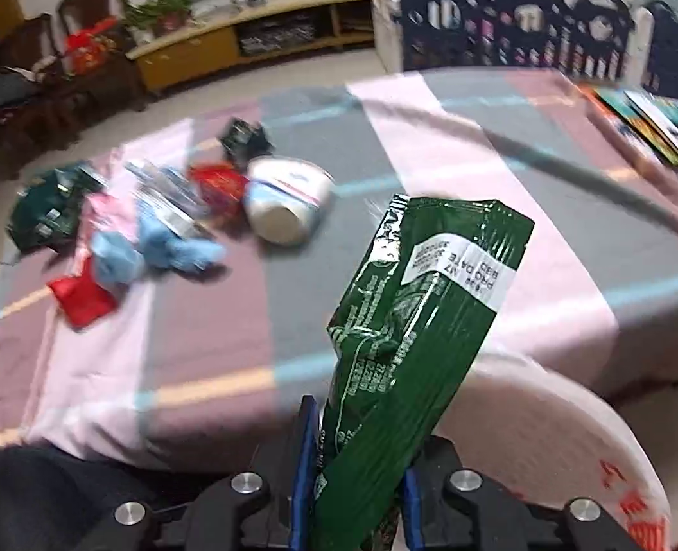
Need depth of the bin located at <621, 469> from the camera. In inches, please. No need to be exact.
I'd say 8 inches.

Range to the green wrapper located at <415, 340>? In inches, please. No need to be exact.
Its depth is about 3 inches.

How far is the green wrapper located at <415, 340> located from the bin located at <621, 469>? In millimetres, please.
About 239 millimetres, straight-line.

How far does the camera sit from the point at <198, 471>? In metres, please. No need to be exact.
The point at <198, 471> sits about 0.30 metres away.

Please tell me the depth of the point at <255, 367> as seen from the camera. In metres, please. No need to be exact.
0.29 metres.

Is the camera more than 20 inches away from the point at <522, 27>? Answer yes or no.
Yes.

